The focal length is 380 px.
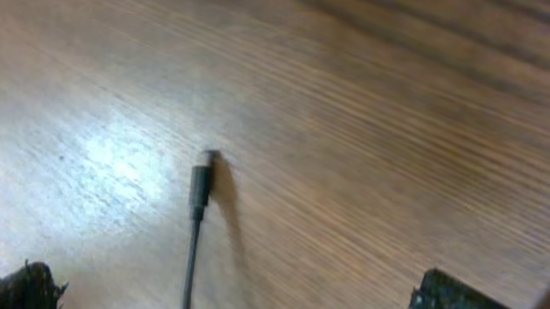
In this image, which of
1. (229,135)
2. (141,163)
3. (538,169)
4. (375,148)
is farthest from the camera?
(141,163)

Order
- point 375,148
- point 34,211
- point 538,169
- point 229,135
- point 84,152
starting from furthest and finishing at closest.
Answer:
1. point 34,211
2. point 84,152
3. point 229,135
4. point 375,148
5. point 538,169

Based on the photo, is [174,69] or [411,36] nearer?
[411,36]

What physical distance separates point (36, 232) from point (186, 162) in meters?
0.154

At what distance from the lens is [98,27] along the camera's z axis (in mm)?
199

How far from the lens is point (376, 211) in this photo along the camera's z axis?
0.144 meters

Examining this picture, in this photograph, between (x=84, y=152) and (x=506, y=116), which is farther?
(x=84, y=152)

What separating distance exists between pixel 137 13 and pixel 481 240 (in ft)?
0.582

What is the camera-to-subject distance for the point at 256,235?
169mm

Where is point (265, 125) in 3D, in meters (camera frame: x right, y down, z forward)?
(-0.005, -0.012, 0.160)

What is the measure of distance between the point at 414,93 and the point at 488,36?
0.026 metres

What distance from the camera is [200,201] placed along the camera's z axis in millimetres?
173

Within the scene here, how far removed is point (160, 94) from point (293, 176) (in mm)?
80

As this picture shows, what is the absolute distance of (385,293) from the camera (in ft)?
0.481

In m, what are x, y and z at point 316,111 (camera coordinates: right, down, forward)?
(0.016, -0.017, 0.149)

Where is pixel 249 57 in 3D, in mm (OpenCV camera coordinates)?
(-11, -41, 160)

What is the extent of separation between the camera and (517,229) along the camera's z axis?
0.410 ft

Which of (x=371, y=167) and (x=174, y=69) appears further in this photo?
(x=174, y=69)

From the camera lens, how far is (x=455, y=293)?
0.275ft

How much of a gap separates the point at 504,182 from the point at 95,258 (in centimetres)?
21.6

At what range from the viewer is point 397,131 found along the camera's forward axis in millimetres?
137

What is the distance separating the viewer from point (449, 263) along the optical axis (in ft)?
0.443

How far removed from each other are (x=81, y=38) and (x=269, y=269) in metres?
0.165
